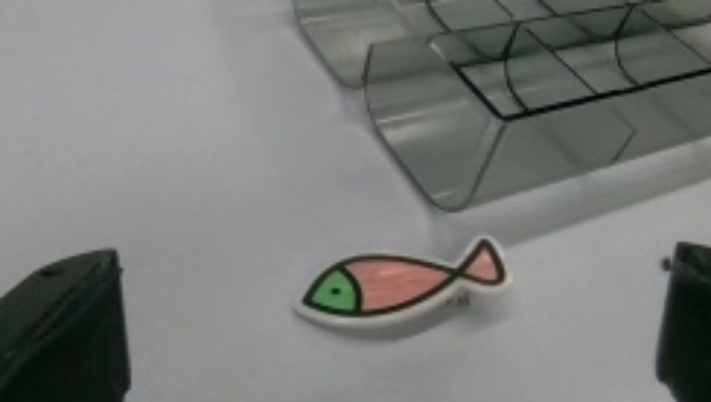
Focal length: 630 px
The range from the camera to pixel <240, 190> is 0.188 metres.
The distance from the camera to pixel <88, 182> is 0.180 metres.
Along the camera's viewing axis, pixel <572, 91> is 0.250 metres out.
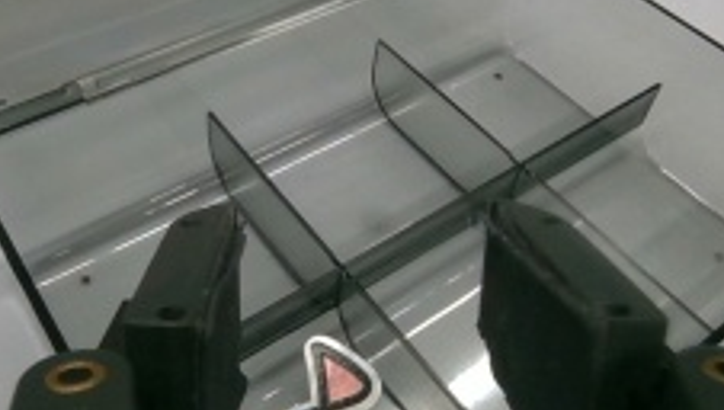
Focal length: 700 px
The range from the camera to pixel <328, 350> is 0.164 metres.
The distance from the camera to pixel <571, 36> is 0.231 metres.
Along the camera's viewing axis, pixel <370, 88> is 0.222 metres out.
